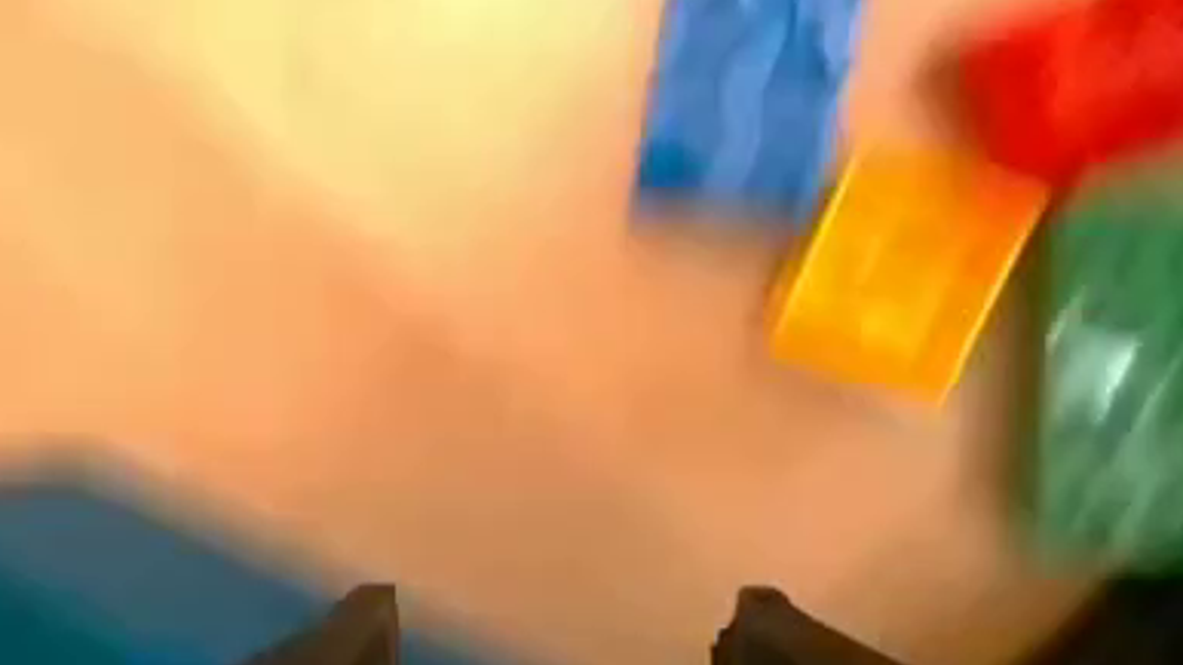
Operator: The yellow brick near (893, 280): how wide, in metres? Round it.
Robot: 0.03m.
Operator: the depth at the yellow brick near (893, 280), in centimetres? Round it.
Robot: 17cm.
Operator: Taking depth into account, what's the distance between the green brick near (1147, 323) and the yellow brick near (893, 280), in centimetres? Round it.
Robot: 4cm.
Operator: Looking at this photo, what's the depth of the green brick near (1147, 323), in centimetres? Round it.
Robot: 17cm.
